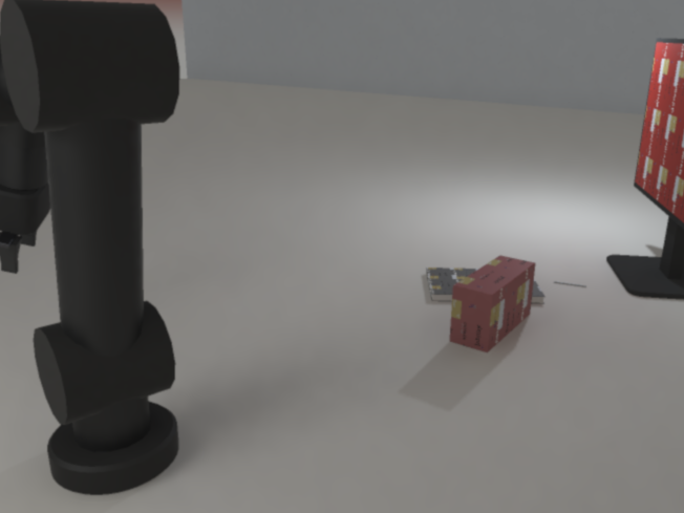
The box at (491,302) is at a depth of 946 mm.
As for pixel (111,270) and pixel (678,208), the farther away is pixel (678,208).
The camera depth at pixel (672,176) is 1216 mm.
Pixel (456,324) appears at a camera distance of 992 mm.
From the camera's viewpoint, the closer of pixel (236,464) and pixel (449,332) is pixel (236,464).
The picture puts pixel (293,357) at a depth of 961 mm.
